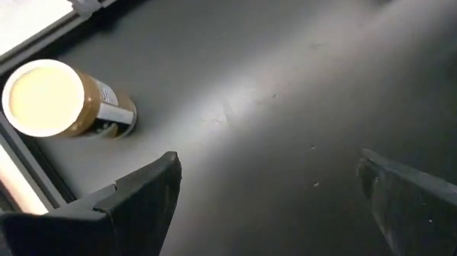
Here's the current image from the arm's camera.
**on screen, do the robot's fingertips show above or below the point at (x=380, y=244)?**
In the picture, the robot's fingertips are above the point at (x=380, y=244).

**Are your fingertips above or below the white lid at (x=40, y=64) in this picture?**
In the picture, the fingertips are below the white lid at (x=40, y=64).

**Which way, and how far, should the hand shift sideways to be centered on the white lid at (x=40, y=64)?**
Centering the tool tip on the white lid at (x=40, y=64) calls for a sideways translation of 168 mm left.

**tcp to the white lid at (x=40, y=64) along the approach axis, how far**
Moving straight along its axis, the tool tip reaches the level of the white lid at (x=40, y=64) after 93 mm.

